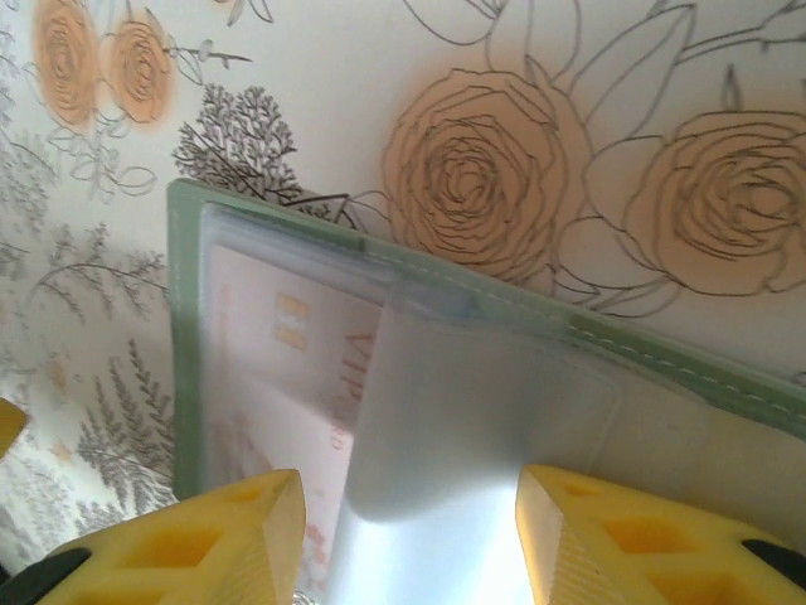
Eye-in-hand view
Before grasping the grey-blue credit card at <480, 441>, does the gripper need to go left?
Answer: Nope
